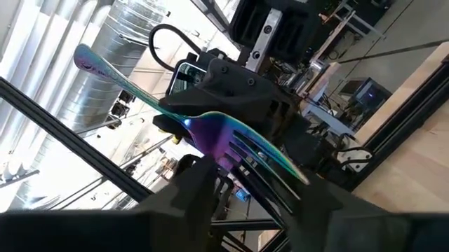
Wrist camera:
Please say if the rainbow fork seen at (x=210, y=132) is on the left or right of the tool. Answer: left
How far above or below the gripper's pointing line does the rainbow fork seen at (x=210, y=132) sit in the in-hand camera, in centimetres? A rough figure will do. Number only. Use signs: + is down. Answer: -1
